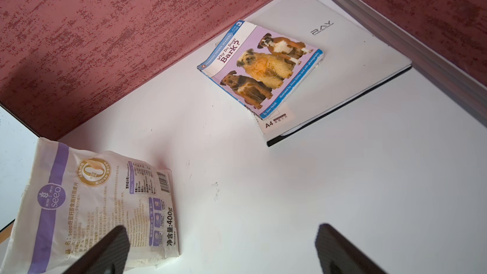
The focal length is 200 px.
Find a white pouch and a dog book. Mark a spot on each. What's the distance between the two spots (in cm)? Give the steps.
White pouch: at (88, 191), depth ≈ 26.9 cm
Dog book: at (258, 63), depth ≈ 39.7 cm
Gap in the image plane ≈ 32.6 cm
Depth gap = 39.7 - 26.9 = 12.8 cm
Distance = √(gap in the image plane² + depth gap²) = √(32.6² + 12.8²) = 35.0 cm
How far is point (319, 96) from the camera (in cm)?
32.3
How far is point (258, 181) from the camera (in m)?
0.319
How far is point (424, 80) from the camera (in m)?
0.276
